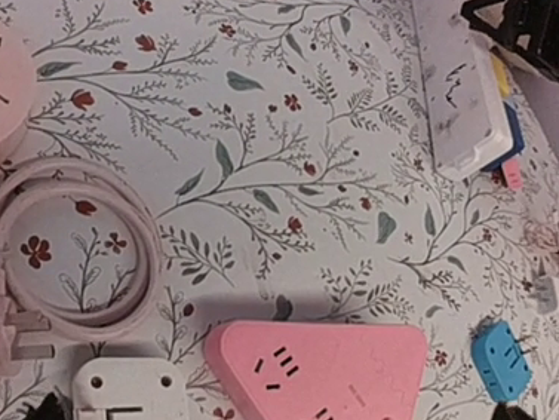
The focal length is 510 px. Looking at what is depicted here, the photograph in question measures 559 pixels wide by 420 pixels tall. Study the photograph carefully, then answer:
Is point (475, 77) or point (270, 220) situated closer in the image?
point (270, 220)

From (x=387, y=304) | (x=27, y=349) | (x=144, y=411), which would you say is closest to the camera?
(x=27, y=349)

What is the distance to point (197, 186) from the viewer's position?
0.32 metres

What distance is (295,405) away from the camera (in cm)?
25.5

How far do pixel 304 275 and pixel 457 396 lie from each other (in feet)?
0.54

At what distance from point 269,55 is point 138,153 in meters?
0.16

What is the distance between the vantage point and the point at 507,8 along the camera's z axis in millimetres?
395

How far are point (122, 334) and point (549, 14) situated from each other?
16.43 inches

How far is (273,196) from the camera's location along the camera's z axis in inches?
13.78

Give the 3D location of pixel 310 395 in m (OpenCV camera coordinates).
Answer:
(0.017, 0.100, 0.260)

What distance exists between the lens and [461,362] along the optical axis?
38.6cm

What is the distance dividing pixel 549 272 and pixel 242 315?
0.41 meters

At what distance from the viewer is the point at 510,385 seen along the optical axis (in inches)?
15.20

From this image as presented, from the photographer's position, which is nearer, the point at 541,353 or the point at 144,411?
the point at 144,411

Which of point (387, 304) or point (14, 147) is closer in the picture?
point (14, 147)

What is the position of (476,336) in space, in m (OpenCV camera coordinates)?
(0.171, 0.111, 0.410)

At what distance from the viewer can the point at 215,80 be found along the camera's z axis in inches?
14.43

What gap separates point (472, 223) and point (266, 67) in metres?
0.25

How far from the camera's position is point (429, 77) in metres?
0.53

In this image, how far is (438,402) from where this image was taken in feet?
1.16

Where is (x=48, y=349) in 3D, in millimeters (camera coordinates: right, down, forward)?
(-101, 62, 202)

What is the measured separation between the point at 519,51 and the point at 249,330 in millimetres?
349

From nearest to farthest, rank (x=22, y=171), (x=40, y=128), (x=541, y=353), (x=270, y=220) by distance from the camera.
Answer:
(x=22, y=171) → (x=40, y=128) → (x=270, y=220) → (x=541, y=353)
